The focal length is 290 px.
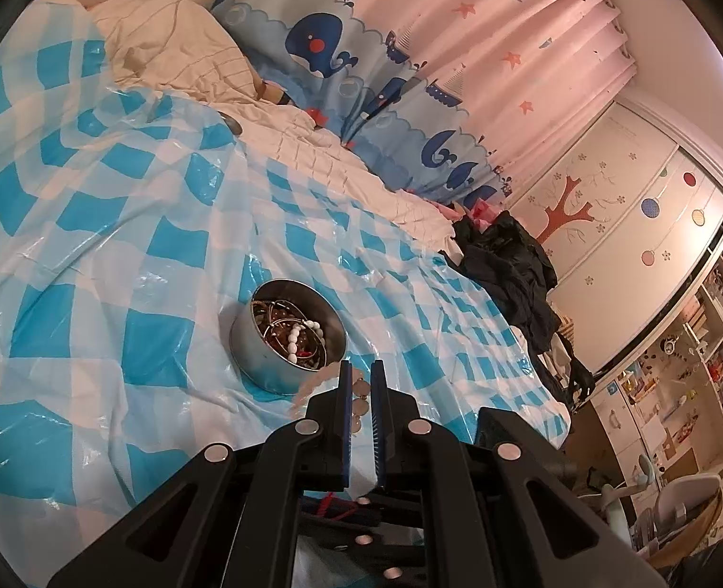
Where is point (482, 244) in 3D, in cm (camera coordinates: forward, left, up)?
(112.3, -49.8, 20.3)

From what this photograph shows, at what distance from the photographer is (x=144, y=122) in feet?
0.990

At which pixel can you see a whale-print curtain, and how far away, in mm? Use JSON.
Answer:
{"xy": [359, 95], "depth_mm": 924}

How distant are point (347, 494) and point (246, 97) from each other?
2.978 feet

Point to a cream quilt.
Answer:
[178,57]

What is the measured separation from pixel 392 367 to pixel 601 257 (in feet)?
5.696

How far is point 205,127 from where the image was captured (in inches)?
13.32

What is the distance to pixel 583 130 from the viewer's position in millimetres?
1350

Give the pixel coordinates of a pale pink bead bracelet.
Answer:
(359, 395)

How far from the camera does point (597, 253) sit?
4.392 ft

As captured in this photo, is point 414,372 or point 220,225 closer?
point 220,225

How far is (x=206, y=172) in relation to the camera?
0.959 ft

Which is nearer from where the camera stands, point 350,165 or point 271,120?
point 271,120

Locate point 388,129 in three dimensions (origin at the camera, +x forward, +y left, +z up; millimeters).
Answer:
(1016, -107, 643)

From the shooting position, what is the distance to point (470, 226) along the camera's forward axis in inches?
51.53

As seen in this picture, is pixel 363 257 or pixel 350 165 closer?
pixel 363 257

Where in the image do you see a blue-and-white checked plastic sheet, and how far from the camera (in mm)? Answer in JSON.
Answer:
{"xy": [122, 253], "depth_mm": 175}

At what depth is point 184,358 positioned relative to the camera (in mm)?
176

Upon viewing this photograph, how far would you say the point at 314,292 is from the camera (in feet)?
0.956

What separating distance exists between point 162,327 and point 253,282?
125 millimetres

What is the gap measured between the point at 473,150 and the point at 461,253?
54.2 cm

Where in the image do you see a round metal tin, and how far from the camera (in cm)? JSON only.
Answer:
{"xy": [288, 341], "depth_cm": 24.4}
